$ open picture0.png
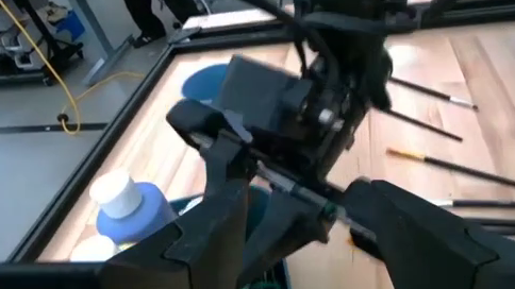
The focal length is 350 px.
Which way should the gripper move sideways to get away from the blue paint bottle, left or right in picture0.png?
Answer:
Right
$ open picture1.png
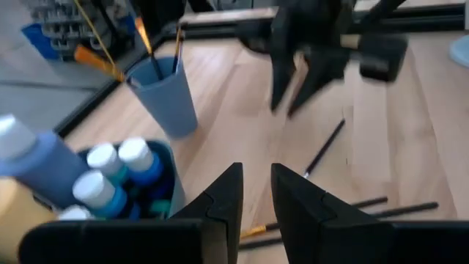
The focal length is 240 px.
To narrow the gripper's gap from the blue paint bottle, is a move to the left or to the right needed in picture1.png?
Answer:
Left
